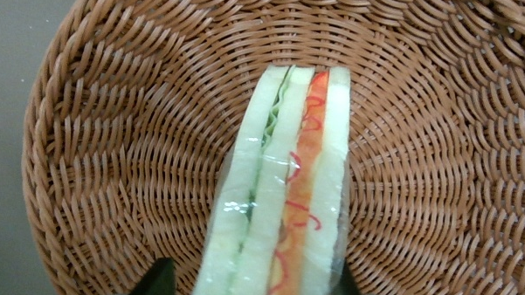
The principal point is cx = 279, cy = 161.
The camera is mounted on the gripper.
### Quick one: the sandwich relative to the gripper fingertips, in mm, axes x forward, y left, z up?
(-35, -11, 28)

